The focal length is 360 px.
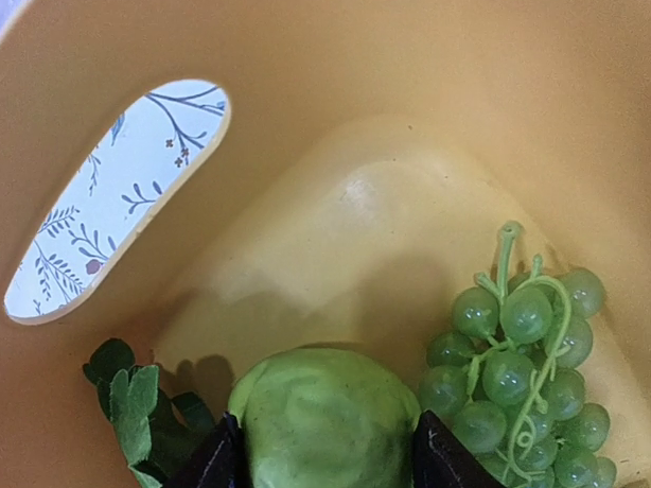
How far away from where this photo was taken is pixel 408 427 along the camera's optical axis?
89mm

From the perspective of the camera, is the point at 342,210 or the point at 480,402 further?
the point at 342,210

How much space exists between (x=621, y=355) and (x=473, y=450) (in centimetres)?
8.9

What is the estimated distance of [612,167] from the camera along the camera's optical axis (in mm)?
66

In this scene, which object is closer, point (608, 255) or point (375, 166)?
point (608, 255)

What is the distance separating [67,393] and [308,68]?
137mm

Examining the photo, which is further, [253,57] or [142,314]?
[142,314]

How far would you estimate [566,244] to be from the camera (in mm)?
111

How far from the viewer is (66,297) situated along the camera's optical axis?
161mm

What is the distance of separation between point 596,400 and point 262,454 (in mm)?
154

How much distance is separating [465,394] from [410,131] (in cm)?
9.4

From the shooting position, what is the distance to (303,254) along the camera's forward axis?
140 millimetres

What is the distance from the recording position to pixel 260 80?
76 mm

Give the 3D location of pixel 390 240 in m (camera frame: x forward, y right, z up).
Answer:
(0.136, 0.025, 0.001)

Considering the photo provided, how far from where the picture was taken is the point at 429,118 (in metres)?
0.119

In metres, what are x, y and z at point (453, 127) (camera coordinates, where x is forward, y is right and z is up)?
(0.115, 0.044, 0.040)

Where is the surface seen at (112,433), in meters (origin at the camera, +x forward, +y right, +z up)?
(0.113, -0.084, -0.075)

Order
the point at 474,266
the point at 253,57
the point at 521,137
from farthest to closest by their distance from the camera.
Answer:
the point at 474,266 > the point at 521,137 > the point at 253,57

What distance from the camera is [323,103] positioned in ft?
0.342

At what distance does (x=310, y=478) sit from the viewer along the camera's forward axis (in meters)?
0.071

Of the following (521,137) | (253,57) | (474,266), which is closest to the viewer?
(253,57)

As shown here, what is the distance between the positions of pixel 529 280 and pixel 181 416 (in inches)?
6.15

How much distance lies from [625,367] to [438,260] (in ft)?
0.351
